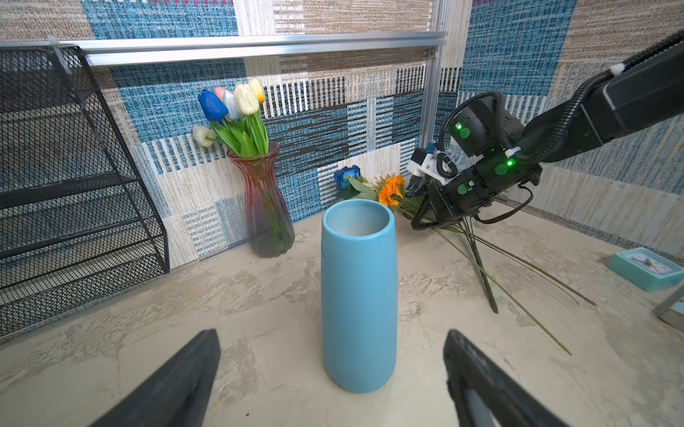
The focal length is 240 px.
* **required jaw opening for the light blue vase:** 7.9 cm
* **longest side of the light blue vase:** 21.9 cm
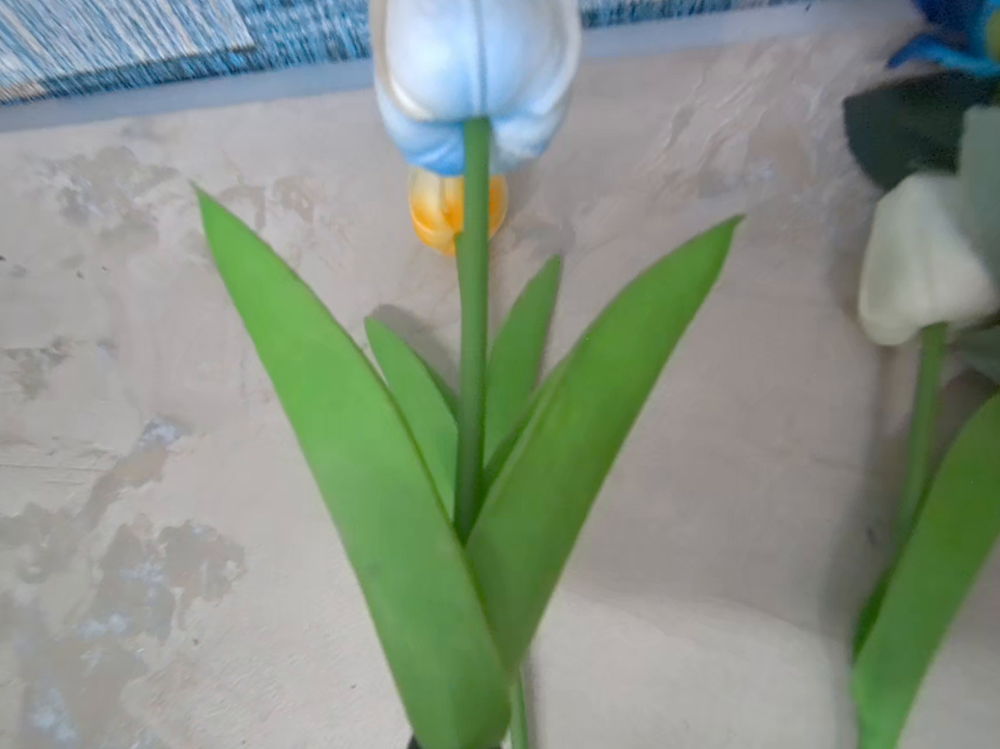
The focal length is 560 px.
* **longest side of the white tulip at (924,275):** 3.5 cm
